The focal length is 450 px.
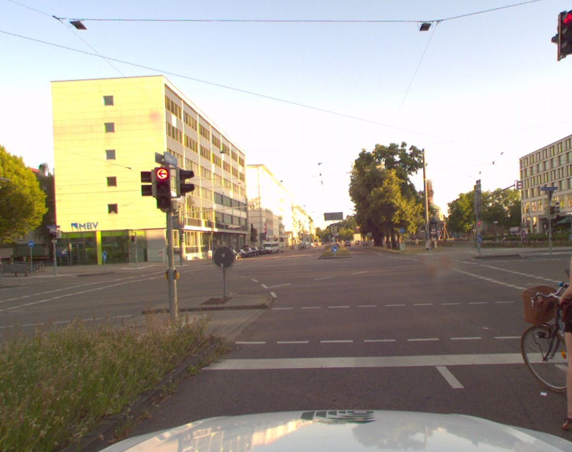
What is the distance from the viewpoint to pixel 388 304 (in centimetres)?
1092

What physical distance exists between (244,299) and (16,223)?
177 ft

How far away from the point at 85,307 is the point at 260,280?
7.22 meters

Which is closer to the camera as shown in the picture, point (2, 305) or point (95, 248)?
point (2, 305)

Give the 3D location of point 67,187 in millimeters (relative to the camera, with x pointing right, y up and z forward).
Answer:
(-26413, 4509, 58168)

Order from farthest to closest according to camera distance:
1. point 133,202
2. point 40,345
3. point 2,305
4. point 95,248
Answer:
point 133,202 → point 95,248 → point 2,305 → point 40,345

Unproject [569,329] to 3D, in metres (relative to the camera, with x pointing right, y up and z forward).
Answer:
(2.32, -0.84, 3.38)

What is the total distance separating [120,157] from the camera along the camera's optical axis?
5741cm

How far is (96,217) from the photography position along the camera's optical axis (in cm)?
5754

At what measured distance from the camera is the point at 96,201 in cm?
5765

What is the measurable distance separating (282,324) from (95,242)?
48576 millimetres

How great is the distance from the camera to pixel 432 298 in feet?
38.2

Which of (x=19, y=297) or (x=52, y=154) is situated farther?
(x=52, y=154)

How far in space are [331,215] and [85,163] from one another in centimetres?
3176

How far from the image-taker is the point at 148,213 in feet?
186

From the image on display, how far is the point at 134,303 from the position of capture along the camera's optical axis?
14185 millimetres

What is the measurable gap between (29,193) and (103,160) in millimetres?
8920

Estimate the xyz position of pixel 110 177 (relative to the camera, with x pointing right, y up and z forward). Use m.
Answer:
(-21.16, 5.77, 57.54)

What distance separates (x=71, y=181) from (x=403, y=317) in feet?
188

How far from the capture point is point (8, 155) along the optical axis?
55129 millimetres

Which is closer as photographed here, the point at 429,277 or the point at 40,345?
the point at 40,345

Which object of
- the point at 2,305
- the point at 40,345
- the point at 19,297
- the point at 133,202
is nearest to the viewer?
the point at 40,345

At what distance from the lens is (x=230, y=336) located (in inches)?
297
